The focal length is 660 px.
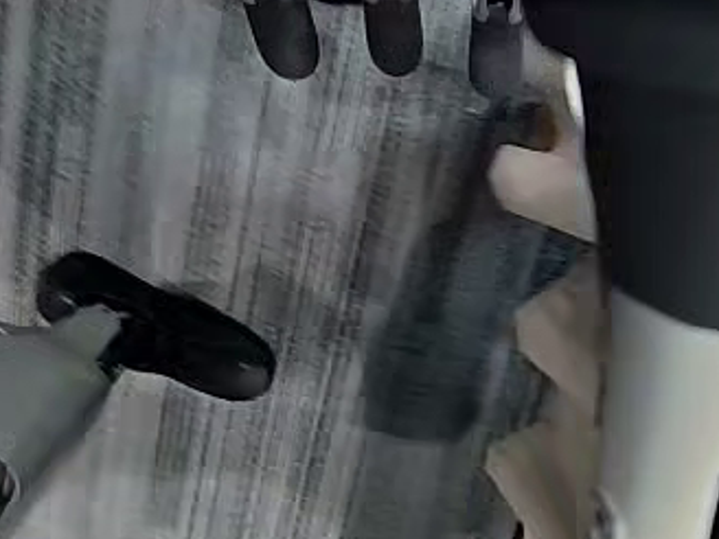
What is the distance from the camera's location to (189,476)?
0.729 m

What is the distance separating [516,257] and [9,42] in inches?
19.09

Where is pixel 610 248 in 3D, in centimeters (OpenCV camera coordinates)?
(2.5, -0.2, 6.4)

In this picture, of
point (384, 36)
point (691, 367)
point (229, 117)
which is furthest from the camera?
point (229, 117)

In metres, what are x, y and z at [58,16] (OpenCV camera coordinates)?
(-0.247, -0.211, 0.600)

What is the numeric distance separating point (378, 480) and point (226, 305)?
0.254 m

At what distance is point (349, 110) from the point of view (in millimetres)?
615

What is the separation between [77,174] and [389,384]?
0.354 metres

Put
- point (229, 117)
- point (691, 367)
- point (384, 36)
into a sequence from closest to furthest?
1. point (691, 367)
2. point (384, 36)
3. point (229, 117)

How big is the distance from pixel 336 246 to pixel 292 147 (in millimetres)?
102

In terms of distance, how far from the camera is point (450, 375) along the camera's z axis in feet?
2.289

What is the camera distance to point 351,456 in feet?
2.381

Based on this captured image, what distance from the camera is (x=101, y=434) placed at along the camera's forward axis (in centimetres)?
71.5

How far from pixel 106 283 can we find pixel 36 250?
7.9 cm

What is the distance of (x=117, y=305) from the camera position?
63.0 centimetres

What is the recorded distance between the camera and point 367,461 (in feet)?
2.386

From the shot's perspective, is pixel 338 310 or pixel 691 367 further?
pixel 338 310

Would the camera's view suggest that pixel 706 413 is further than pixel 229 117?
No

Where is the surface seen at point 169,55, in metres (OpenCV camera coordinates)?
(-0.160, -0.185, 0.606)

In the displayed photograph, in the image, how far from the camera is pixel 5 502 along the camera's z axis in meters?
0.331

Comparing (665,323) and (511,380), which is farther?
(511,380)

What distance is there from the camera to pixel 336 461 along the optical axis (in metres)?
0.727

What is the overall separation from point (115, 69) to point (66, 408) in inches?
12.57
